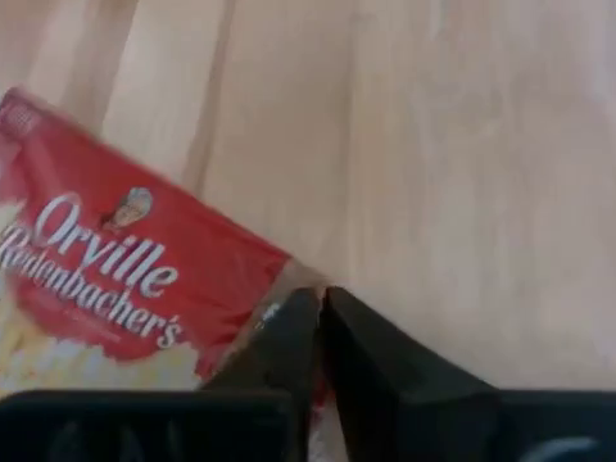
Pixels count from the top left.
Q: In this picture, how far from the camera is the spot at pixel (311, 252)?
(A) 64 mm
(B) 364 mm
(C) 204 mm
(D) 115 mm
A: D
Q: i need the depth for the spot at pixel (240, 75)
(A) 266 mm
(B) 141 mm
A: B
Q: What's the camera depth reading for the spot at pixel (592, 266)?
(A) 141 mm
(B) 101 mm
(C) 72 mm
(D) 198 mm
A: B
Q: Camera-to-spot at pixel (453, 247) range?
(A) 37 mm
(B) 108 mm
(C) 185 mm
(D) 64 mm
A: B
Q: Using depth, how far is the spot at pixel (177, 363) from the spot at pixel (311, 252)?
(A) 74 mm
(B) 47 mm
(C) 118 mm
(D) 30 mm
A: B
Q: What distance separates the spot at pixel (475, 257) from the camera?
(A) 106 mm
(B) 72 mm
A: A
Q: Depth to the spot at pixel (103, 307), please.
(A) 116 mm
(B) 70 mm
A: A
